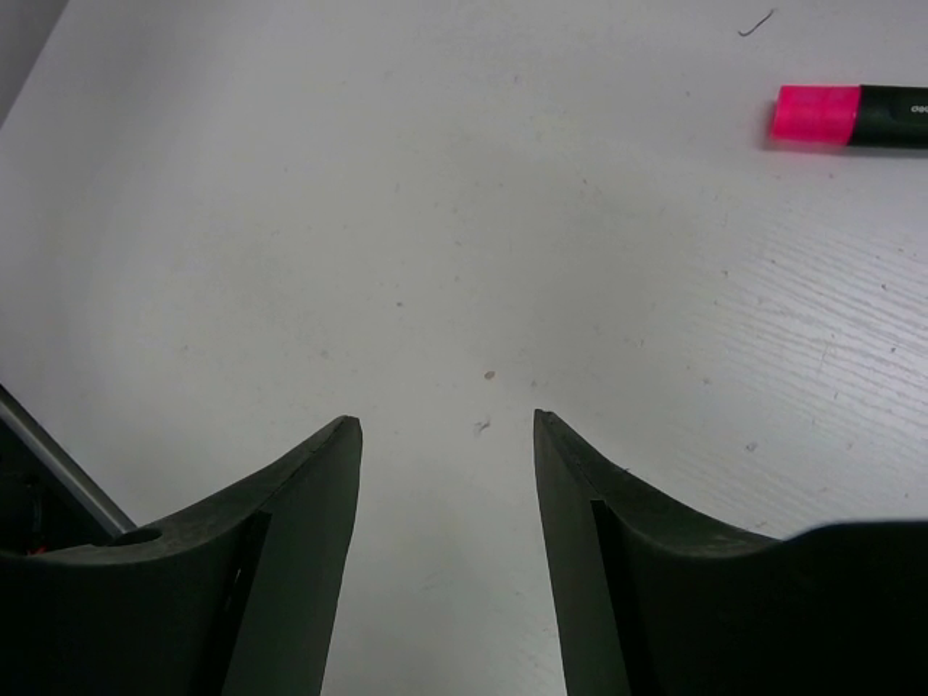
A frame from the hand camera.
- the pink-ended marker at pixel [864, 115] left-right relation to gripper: Right
